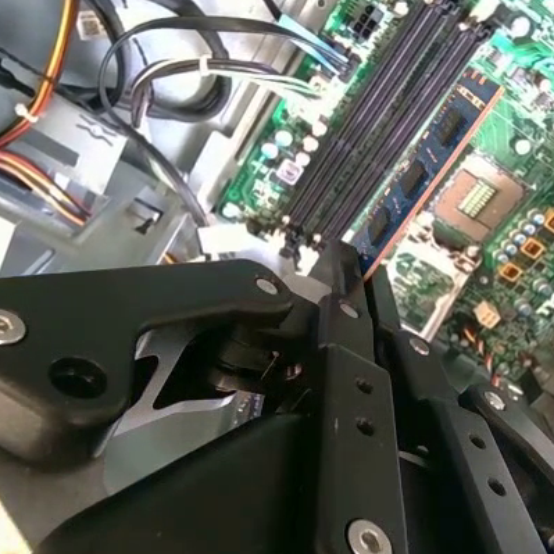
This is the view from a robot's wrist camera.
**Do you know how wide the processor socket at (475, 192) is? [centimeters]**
3.6 centimeters

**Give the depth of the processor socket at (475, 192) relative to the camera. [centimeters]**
30.0 centimeters

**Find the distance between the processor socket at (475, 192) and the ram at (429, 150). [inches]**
6.0 inches

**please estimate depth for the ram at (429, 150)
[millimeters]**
157 millimeters

